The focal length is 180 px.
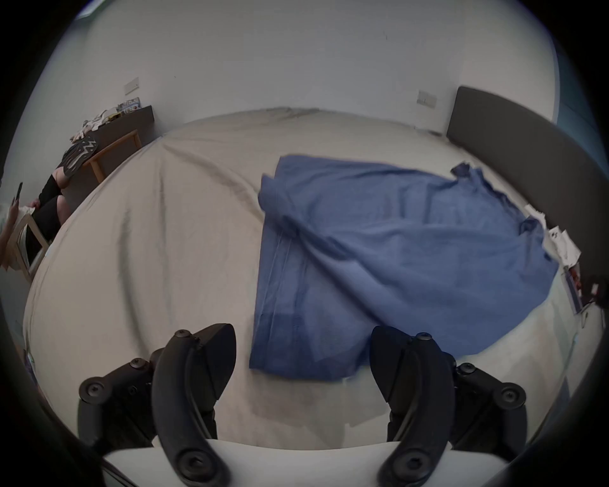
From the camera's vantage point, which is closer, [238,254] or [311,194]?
[238,254]

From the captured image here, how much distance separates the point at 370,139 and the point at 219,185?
0.475m

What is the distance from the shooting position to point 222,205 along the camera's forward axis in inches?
8.46

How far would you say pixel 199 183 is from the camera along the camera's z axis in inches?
10.14

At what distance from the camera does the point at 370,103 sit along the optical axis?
0.914m

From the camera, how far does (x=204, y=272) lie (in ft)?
0.482

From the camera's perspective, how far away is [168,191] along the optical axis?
24.6cm

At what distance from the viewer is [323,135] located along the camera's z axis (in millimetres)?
460

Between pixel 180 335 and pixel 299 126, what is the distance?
66.6 cm

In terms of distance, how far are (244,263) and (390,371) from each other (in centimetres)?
13.9

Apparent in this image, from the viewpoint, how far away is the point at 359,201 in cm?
23.3

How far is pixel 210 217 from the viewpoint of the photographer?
198 millimetres

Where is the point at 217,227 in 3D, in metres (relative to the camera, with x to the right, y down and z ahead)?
(-0.099, -0.019, 0.187)

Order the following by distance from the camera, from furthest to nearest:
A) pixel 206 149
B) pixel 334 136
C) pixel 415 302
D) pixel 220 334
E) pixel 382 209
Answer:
pixel 334 136 → pixel 206 149 → pixel 382 209 → pixel 415 302 → pixel 220 334

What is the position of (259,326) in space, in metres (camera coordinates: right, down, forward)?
(-0.033, 0.059, 0.120)

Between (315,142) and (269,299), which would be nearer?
(269,299)

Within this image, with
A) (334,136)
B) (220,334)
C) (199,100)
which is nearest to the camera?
(220,334)

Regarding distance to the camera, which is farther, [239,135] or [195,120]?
[195,120]

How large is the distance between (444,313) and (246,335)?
179mm

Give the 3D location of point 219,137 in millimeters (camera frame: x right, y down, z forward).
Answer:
(-270, -341, 469)

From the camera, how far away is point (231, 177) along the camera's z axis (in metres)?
0.267

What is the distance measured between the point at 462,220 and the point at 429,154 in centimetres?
40.0

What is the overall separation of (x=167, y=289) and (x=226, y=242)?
77 millimetres
